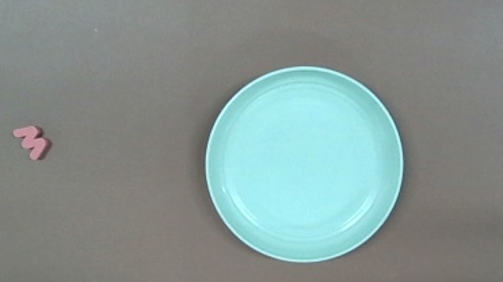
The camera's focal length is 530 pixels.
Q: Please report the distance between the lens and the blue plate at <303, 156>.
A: The depth is 545 millimeters.
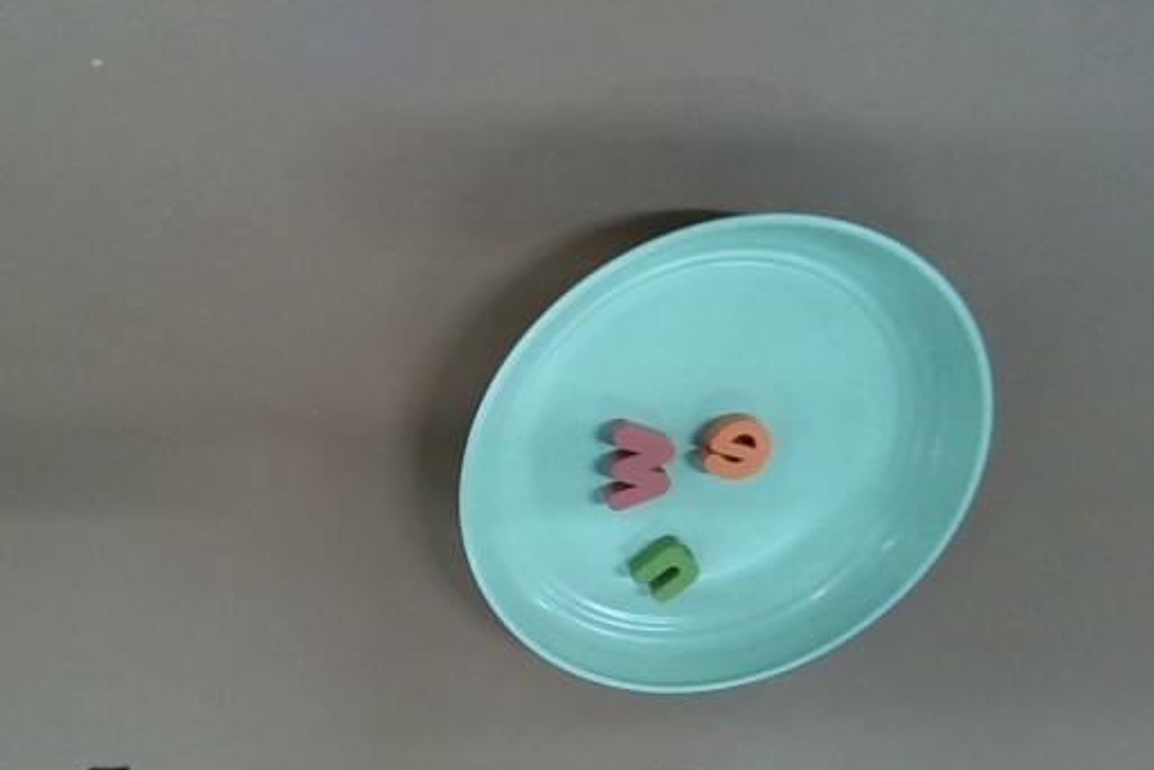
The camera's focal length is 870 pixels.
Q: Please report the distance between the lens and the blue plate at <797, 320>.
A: The depth is 312 millimeters.
